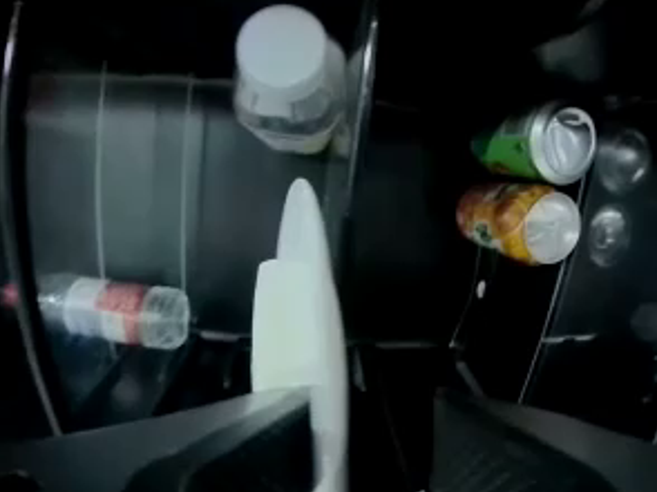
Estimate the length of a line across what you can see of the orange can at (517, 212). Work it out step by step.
Real size ≈ 5.8 cm
Edges: (517, 184), (517, 262)
Size in the image = 262 - 184 = 78 px
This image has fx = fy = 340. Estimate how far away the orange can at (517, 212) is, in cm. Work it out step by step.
Depth = focal length × real size / size in the image = 340 × 5.8 / 78 = 25.3 cm
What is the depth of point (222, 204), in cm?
33.0
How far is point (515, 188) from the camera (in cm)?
25.0
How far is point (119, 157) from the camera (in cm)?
30.3
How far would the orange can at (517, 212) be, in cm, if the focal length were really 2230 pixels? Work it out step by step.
Depth = focal length × real size / size in the image = 2230 × 5.8 / 78 = 165.8 cm
